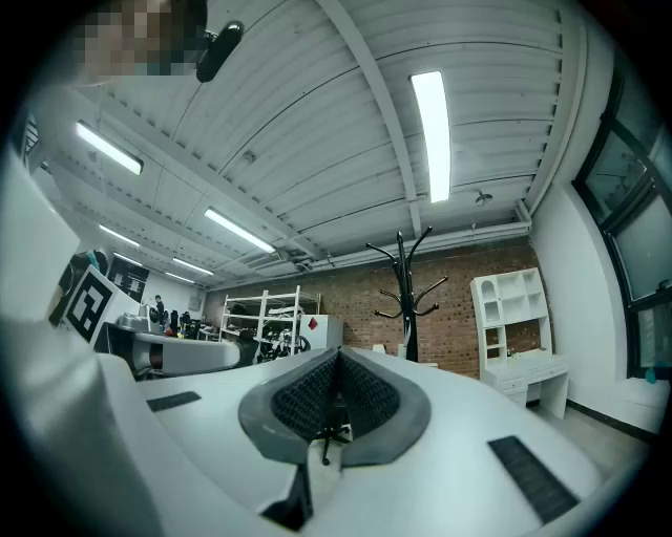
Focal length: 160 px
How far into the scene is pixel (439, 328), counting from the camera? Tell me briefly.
I'd estimate 2.01 m.
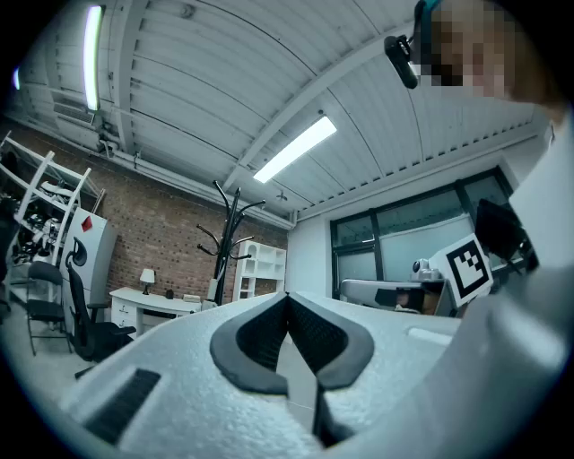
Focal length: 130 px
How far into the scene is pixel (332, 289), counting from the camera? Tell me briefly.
I'd estimate 2.53 m.
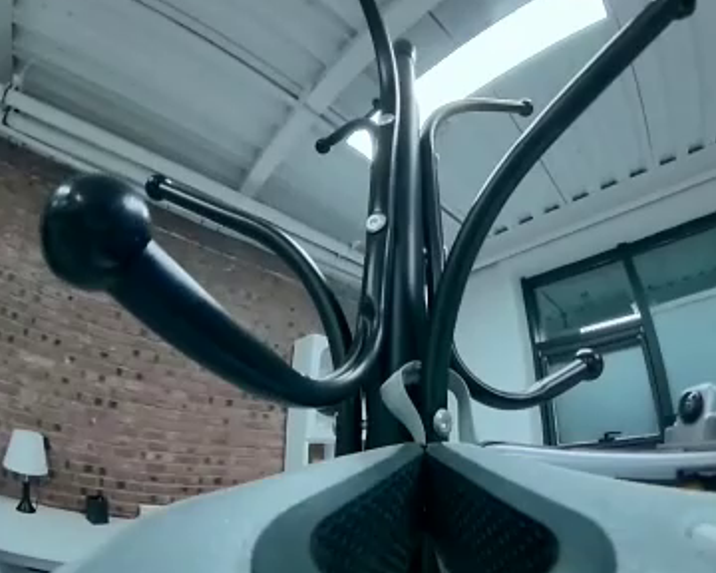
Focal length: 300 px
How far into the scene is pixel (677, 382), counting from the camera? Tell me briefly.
I'd estimate 1.30 m.
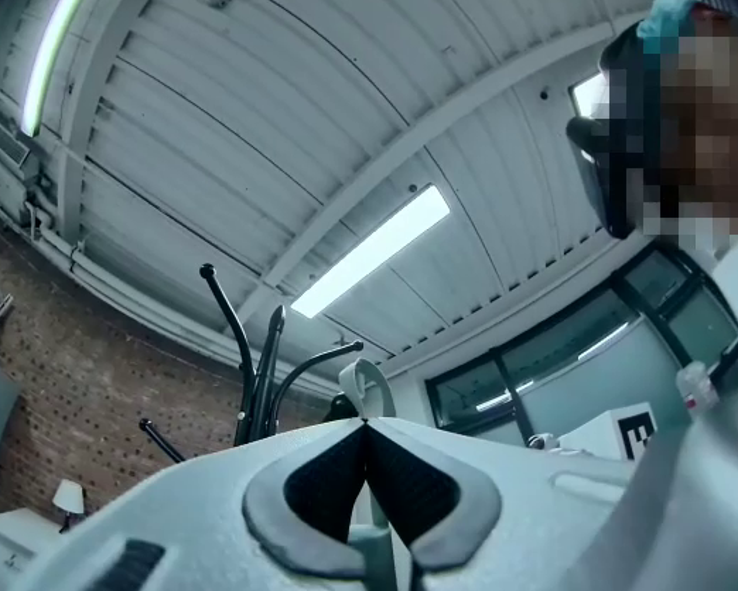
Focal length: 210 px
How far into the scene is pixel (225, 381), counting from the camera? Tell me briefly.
I'd estimate 1.79 m.
